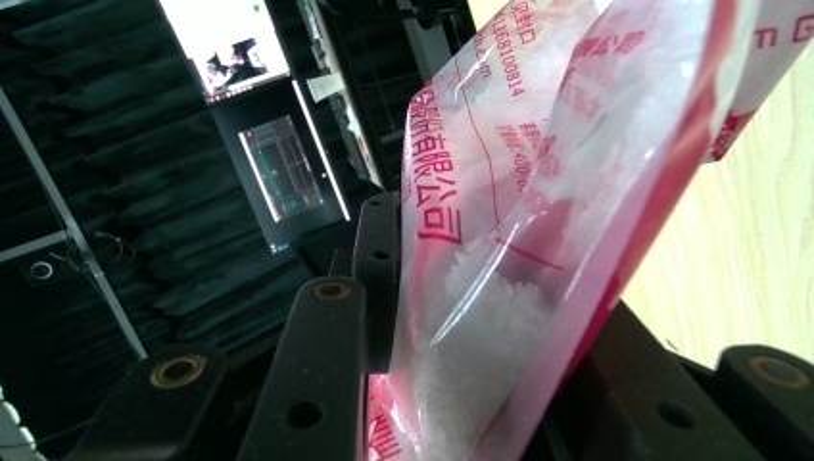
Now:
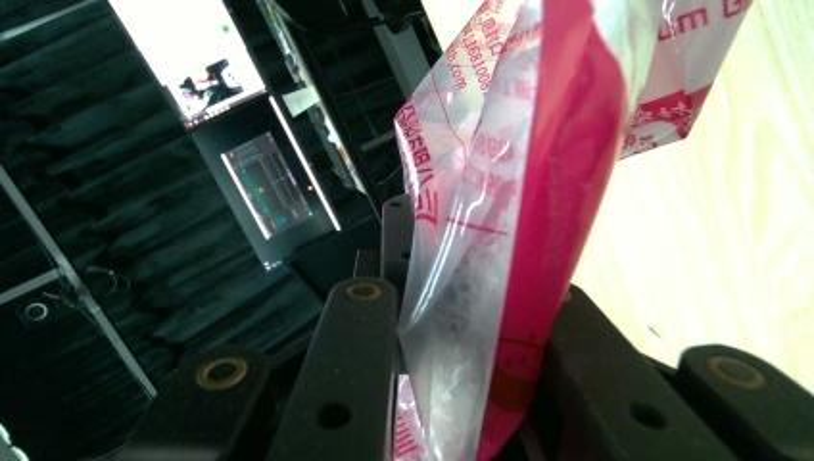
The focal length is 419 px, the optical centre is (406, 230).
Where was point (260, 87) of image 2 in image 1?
[284, 69]
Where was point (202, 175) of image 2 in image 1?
[217, 152]
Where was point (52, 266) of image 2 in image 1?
[61, 227]
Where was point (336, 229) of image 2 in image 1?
[346, 219]
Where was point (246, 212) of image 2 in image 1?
[258, 193]
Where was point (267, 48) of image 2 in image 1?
[296, 32]
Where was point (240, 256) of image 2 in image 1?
[247, 236]
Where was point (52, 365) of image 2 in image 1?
[51, 326]
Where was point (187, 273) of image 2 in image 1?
[192, 248]
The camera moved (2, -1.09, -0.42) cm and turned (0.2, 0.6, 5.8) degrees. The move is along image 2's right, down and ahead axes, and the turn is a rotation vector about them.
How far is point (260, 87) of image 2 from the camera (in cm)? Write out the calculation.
Match in image 1: (284, 69)
Lens distortion: small
With the camera's turn undone = (284, 69) rotated by (-0.2, -0.6, -5.8) degrees = (264, 84)
Shift in x = 264 − 260 = 4 px, too small to triangulate
Depth by eye ≈ 166.7 cm
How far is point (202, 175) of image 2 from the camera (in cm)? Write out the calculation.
Match in image 1: (217, 152)
Lens distortion: small
With the camera's turn undone = (217, 152) rotated by (-0.2, -0.6, -5.8) degrees = (205, 173)
Shift in x = 205 − 202 = 3 px, too small to triangulate
Depth by eye ≈ 205.4 cm
